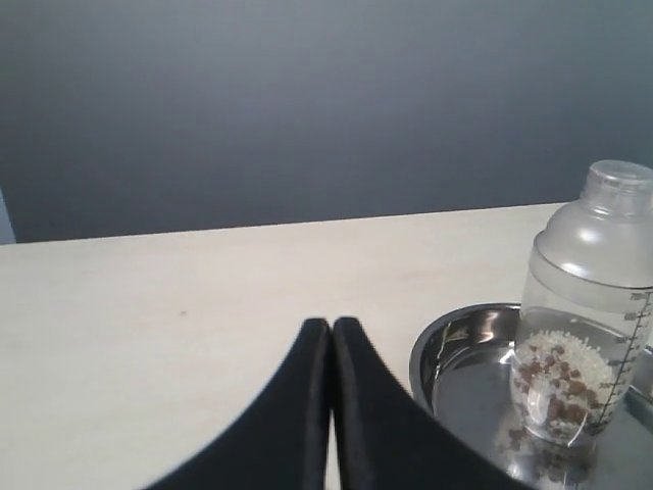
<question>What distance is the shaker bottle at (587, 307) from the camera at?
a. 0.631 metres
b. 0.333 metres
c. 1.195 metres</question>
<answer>b</answer>
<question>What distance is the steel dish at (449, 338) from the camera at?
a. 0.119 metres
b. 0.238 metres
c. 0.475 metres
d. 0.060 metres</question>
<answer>c</answer>
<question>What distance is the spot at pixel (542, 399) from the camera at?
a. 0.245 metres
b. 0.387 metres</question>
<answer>b</answer>
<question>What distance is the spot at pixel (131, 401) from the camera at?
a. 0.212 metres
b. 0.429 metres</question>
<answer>b</answer>
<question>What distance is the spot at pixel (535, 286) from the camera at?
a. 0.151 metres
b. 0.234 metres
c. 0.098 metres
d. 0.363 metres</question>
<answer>d</answer>
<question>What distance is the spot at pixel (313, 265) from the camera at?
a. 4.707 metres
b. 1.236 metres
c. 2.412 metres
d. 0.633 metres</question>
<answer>d</answer>
